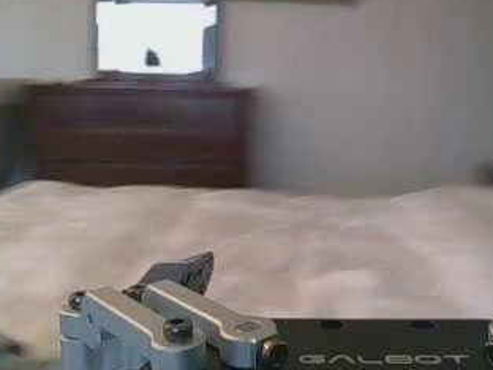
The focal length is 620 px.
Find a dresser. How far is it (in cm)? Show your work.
Location: (103, 133)
Endpoints: (30, 132), (246, 135)
Size in pixels = √((246 - 30)² + (135 - 132)²) = 216 px
Actual size ≈ 111.2 cm
Depth = focal length · actual size / size in pixels = 620 · 111.2 / 216 = 319.2 cm
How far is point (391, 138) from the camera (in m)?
3.80
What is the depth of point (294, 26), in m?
3.71
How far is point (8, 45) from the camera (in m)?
3.60
